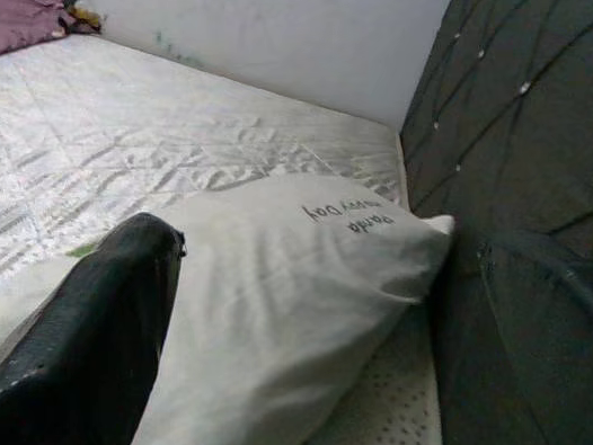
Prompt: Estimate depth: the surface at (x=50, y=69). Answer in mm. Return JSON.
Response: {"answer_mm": 1182}

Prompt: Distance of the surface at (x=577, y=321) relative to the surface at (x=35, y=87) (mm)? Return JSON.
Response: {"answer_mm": 1239}

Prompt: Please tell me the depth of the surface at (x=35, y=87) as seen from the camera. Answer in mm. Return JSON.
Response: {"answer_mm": 1072}

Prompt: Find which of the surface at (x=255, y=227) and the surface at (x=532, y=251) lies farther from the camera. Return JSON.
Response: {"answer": "surface at (x=255, y=227)"}

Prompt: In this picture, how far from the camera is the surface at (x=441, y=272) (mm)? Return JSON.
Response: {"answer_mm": 723}

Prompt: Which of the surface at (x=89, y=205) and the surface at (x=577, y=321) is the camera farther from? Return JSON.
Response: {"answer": "surface at (x=89, y=205)"}

